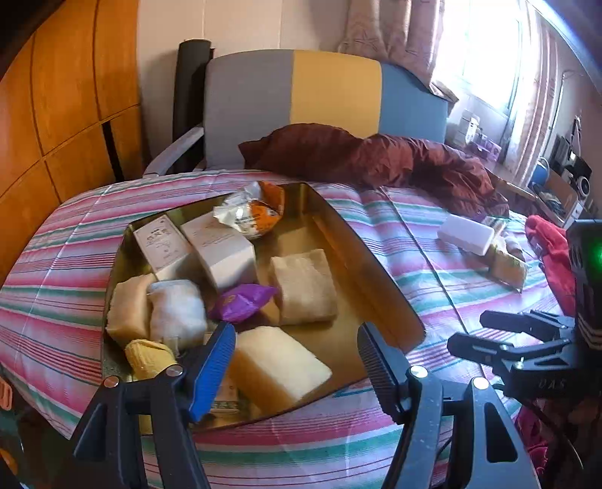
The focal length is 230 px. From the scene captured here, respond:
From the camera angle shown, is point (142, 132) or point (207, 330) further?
point (142, 132)

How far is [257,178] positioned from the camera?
1.449 feet

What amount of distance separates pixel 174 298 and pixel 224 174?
34.8cm

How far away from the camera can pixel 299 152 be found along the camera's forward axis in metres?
0.42

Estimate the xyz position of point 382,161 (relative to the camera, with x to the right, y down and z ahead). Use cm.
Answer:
(16.3, -19.1, 38.7)

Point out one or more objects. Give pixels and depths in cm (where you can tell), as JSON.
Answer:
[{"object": "gold tray", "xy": [376, 263], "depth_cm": 22.2}, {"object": "white block", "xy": [467, 235], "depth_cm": 30.4}, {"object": "purple packet", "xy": [243, 297], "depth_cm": 19.8}, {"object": "yellow packet", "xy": [508, 263]}, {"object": "striped tabletop", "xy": [57, 293]}, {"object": "orange snack bag", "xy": [252, 211], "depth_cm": 24.9}]

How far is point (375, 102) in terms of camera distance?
769 mm

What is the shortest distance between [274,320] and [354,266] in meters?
0.11

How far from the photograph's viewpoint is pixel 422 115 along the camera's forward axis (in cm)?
78.6

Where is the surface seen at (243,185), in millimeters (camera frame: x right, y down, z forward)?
(-100, -150, 423)

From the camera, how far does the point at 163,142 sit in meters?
1.07

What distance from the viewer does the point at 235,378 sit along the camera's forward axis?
15.1cm

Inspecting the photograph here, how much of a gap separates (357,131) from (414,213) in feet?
2.12

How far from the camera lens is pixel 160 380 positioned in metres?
0.06

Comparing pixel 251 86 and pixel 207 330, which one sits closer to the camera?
pixel 207 330

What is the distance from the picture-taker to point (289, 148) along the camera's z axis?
0.43 meters

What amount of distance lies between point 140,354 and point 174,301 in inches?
2.49

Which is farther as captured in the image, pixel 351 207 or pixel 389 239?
pixel 351 207
